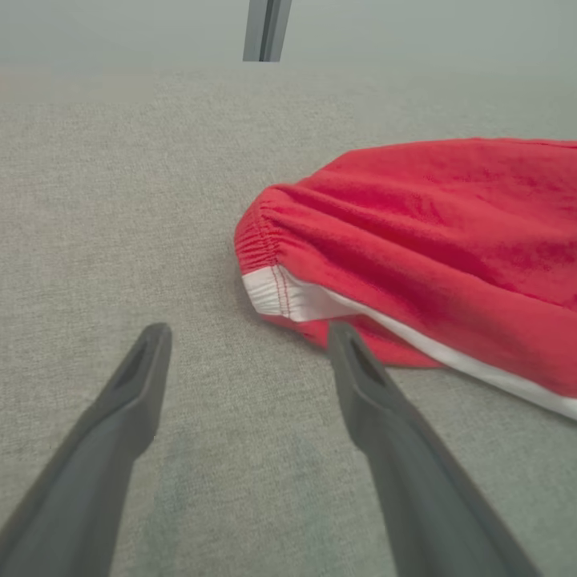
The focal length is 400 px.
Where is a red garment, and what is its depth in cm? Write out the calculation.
Location: (532, 267)
Opposite edges: (493, 384), (548, 141)
Size in the image = √((548 - 493)² + (384 - 141)²) = 249 px
Physical size ≈ 11.7 cm
Distance from the camera = focal length · physical size / size in the image = 400 · 11.7 / 249 = 18.8 cm
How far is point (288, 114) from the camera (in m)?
0.307
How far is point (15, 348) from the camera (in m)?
0.163
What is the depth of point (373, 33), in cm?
68.0
